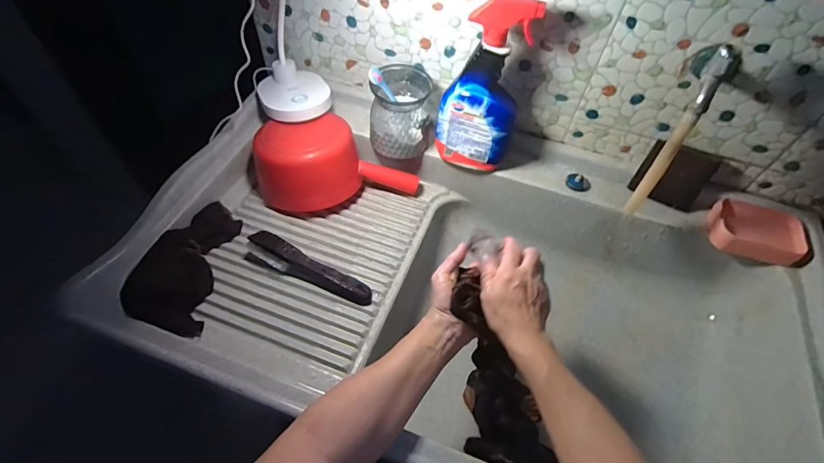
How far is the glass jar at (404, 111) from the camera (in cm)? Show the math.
Edges: (400, 63), (400, 160)
True span across the line of sight ≈ 16.7 cm
Apparent span = 160 − 63 = 97 px
Focal length ≈ 420 px
Distance = focal length × true span ÷ apparent span = 420 × 16.7 ÷ 97 = 72.3 cm
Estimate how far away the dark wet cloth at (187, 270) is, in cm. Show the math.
Edges: (216, 201), (165, 331)
True span across the line of sight ≈ 20.7 cm
Apparent span = √((216 − 165)² + (331 − 201)²) = 140 px
Distance = focal length × true span ÷ apparent span = 420 × 20.7 ÷ 140 = 62.1 cm
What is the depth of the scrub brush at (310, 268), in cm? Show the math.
Edges: (248, 235), (372, 302)
True span across the line of sight ≈ 21.3 cm
Apparent span = √((372 − 248)² + (302 − 235)²) = 141 px
Distance = focal length × true span ÷ apparent span = 420 × 21.3 ÷ 141 = 63.4 cm
